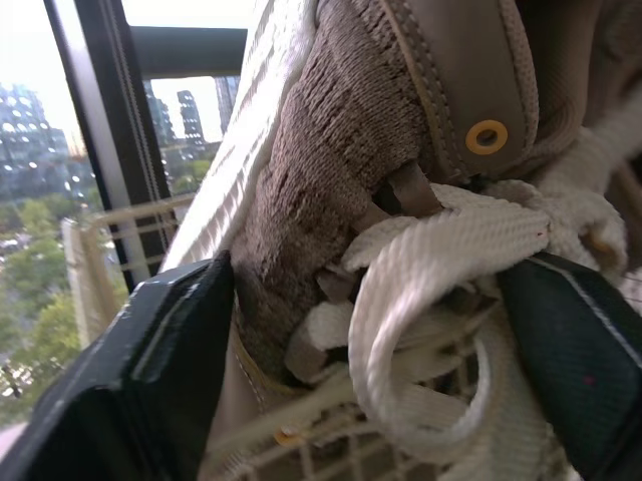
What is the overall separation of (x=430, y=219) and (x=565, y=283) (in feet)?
0.09

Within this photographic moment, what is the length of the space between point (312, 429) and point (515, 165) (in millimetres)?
83

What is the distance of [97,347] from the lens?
0.203 feet

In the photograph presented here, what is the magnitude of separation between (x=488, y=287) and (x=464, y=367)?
0.064ft

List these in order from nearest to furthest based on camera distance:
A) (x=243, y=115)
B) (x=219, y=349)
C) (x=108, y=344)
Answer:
(x=108, y=344)
(x=219, y=349)
(x=243, y=115)

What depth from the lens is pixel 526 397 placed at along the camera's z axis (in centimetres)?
8.8

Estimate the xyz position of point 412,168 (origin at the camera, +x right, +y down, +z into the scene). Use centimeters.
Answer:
(1.9, -1.5, 8.5)

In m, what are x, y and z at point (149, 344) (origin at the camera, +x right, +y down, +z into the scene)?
(-0.028, 0.017, 0.063)

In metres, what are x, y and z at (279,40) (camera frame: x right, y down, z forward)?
(-0.013, -0.058, 0.115)

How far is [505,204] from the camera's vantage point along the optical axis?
83 mm

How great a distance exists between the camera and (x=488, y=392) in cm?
8.5

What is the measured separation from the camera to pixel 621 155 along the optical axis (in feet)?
0.36

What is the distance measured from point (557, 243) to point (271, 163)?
0.07 meters

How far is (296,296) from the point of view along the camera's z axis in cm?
9.2

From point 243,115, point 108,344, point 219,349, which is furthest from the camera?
point 243,115

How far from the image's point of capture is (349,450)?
10.4 centimetres

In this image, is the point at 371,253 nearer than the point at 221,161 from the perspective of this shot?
Yes

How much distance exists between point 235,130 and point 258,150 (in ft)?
0.12

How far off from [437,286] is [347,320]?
0.89 inches

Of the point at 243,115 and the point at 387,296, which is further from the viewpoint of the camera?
the point at 243,115

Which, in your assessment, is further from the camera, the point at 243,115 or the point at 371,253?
the point at 243,115

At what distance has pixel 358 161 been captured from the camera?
0.274ft

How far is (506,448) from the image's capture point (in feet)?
0.28
